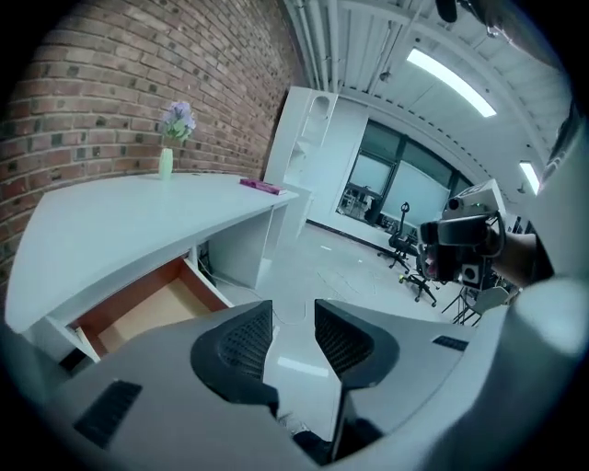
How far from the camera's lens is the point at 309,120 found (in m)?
1.405

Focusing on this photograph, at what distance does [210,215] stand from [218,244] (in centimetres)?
82.5

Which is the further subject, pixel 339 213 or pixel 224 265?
pixel 339 213

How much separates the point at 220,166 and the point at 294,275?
1223 mm

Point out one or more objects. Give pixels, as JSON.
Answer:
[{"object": "drawer", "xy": [138, 313]}, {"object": "brick wall", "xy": [110, 83]}]

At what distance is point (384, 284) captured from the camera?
1674 mm

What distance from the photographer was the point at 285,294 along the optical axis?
1.122 metres

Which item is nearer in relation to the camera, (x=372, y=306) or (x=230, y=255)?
(x=230, y=255)

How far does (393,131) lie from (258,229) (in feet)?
12.343

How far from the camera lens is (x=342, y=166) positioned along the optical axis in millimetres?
2664

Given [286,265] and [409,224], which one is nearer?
[286,265]

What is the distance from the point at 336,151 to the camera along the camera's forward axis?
8.442ft

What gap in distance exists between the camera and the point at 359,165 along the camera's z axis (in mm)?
2833

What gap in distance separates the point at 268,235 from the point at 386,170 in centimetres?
316.3

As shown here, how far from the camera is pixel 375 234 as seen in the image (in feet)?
9.907

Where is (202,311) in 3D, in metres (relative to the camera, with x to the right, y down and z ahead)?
(-0.272, 0.227, 0.331)

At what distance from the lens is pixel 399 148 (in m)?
2.495

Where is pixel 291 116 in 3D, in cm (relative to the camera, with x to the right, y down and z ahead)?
(-5.8, -142.1, 138.0)
